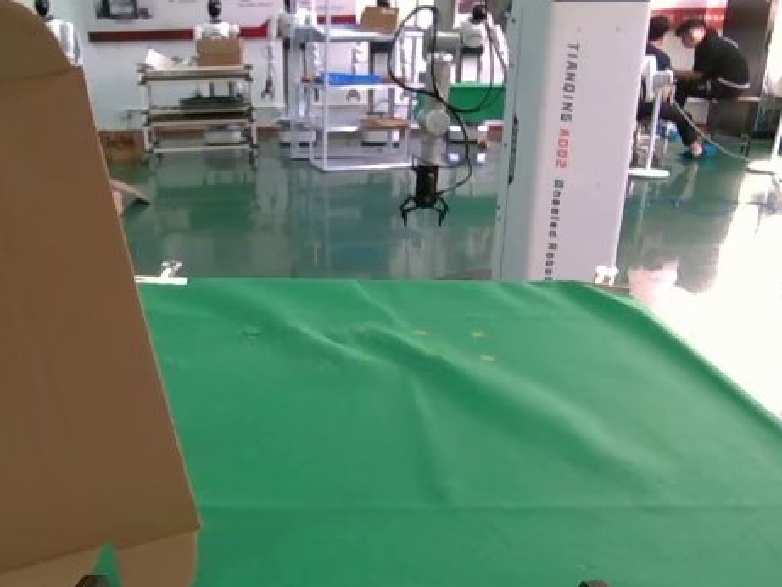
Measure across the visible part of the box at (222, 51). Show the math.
True span: about 37.7 cm
Edge pixels: (197, 51), (241, 51)
Apparent span = 241 - 197 = 44 px
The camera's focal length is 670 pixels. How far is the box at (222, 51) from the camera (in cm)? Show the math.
Distance = focal length * true span / apparent span = 670 * 37.7 / 44 = 574.1 cm
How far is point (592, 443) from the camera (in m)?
0.510
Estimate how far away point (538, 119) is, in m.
1.767
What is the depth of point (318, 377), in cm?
61.1
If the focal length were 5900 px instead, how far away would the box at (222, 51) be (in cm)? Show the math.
Distance = focal length * true span / apparent span = 5900 * 37.7 / 44 = 5055.2 cm
